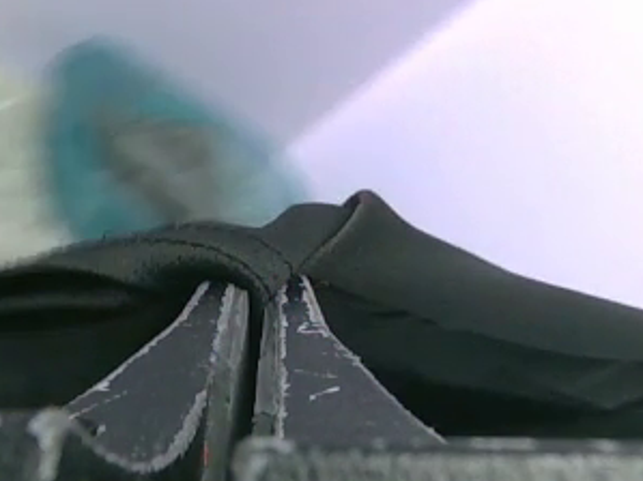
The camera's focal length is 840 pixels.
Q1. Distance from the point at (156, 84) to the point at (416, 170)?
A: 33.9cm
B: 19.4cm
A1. A

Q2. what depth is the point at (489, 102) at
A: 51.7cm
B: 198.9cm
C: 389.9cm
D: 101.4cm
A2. D

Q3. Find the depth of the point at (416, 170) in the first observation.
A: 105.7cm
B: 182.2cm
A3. A

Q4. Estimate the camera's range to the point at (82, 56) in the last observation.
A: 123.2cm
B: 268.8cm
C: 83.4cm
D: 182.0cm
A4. C

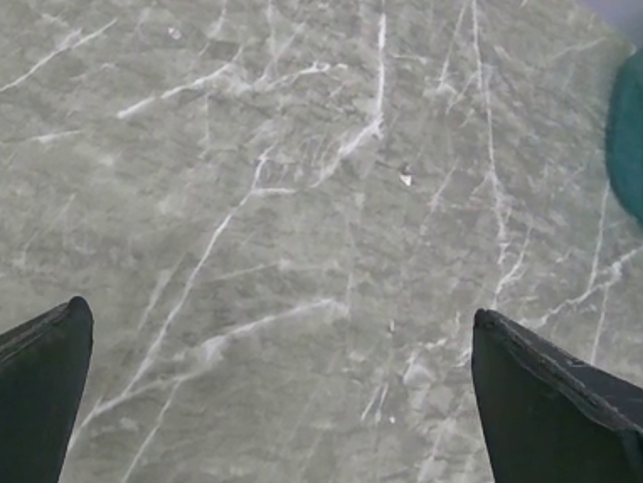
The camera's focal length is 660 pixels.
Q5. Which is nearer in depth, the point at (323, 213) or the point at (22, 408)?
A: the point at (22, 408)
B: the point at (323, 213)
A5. A

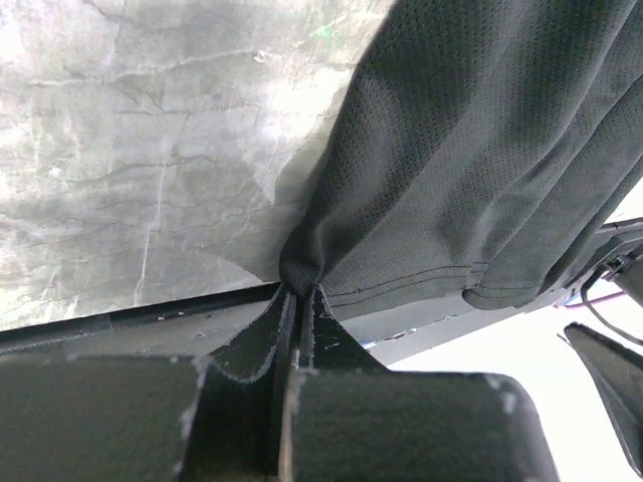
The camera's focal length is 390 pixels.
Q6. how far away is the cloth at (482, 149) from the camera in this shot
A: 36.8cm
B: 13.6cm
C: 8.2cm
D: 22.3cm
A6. B

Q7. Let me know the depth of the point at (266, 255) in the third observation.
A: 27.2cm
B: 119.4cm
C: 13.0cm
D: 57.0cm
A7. C

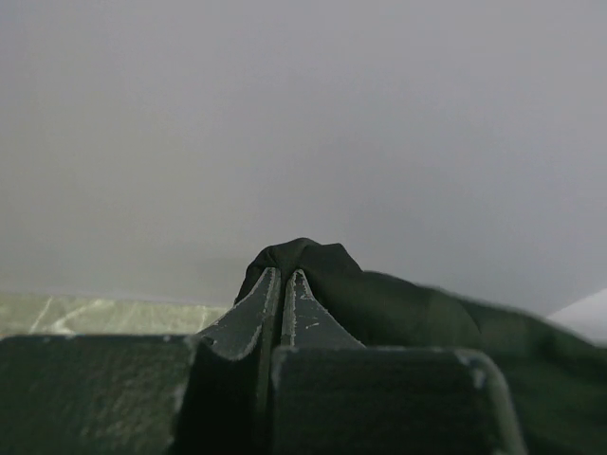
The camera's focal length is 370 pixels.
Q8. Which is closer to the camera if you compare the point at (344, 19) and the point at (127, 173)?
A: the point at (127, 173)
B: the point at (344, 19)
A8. B

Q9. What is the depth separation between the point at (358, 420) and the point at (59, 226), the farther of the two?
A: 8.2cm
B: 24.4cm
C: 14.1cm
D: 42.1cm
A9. D

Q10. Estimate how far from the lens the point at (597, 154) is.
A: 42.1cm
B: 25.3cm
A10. A

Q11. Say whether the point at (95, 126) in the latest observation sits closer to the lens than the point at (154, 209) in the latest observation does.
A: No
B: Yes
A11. B

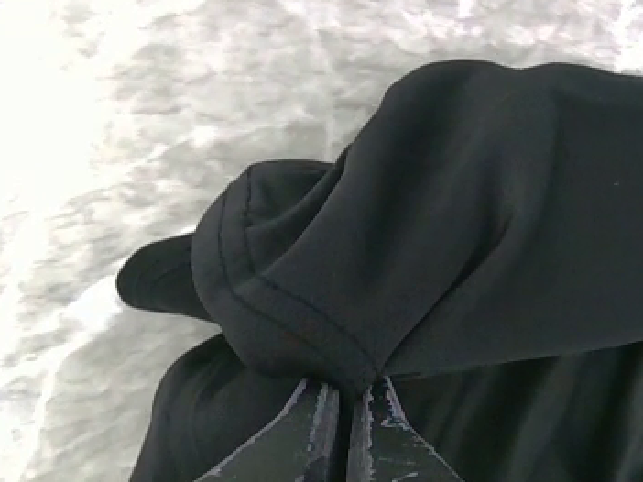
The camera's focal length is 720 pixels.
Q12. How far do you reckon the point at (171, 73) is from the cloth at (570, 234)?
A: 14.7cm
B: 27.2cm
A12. A

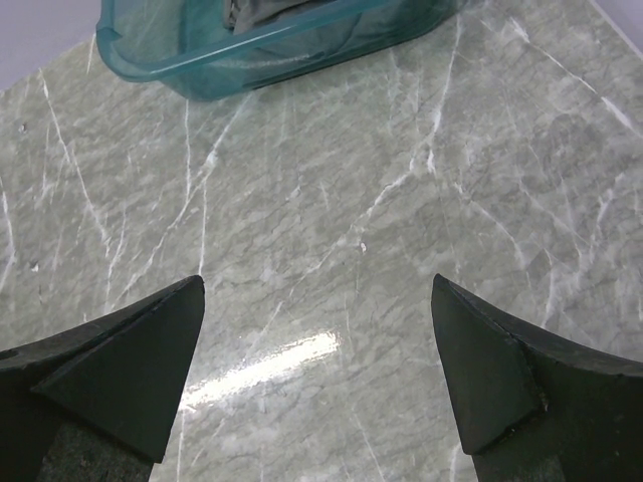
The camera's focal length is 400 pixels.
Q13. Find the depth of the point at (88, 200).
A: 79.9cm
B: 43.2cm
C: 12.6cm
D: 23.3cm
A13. B

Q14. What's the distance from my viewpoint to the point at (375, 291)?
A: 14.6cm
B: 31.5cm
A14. B

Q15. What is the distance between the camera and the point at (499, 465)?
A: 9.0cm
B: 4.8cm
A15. A

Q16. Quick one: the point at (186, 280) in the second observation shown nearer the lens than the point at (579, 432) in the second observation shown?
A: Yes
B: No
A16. B

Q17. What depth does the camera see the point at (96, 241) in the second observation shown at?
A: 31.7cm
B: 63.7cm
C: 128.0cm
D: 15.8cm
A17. A

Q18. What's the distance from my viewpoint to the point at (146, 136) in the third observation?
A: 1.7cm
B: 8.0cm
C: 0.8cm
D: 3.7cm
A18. B

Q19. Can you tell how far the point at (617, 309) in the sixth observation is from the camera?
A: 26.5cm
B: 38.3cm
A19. A

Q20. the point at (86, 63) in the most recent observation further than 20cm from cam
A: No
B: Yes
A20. B

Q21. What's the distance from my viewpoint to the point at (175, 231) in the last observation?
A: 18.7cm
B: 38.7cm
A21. B

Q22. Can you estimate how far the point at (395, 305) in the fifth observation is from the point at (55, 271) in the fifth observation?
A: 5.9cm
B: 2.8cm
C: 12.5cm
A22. C

